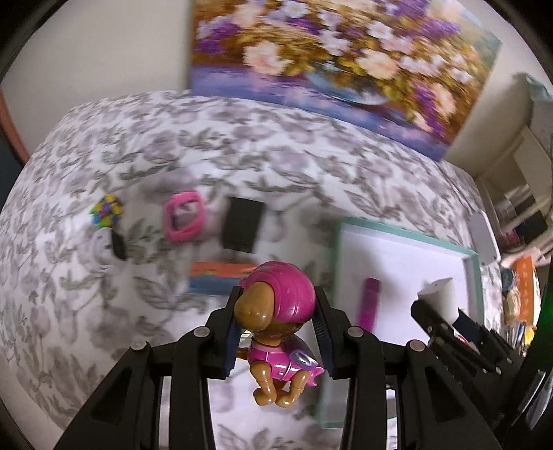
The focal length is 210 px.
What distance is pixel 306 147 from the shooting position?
316 mm

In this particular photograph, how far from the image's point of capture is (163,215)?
0.781 feet

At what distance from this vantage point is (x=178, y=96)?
1.151 feet

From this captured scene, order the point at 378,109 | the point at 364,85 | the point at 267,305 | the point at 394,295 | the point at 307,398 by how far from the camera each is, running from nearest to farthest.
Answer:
the point at 267,305 → the point at 307,398 → the point at 394,295 → the point at 364,85 → the point at 378,109

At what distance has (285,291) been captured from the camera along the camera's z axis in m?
0.093

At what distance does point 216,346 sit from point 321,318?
4.8cm

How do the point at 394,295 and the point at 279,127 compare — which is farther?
the point at 279,127

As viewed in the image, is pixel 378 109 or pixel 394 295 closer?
pixel 394 295

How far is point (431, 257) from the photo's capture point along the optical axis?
263mm

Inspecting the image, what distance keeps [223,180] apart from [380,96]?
0.337 meters

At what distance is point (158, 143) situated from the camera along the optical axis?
0.945ft

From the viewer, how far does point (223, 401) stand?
0.536 feet

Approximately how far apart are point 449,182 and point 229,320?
537mm

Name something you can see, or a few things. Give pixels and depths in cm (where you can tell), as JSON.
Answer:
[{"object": "pink lighter", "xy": [368, 302], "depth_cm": 21.5}, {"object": "pink helmet", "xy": [276, 304], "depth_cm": 9.0}, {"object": "pink watch band", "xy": [183, 221]}, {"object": "coloured cube", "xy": [108, 209], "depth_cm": 19.8}, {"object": "flower painting", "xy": [329, 59], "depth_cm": 27.0}, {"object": "blue-orange case", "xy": [218, 277], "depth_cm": 18.7}]

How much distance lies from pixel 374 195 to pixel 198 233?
256 mm

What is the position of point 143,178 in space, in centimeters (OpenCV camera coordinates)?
(-19.0, -8.6, 25.6)

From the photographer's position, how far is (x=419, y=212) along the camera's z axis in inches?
11.80

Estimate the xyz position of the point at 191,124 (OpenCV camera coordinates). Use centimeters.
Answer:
(-14.7, -19.7, 31.3)
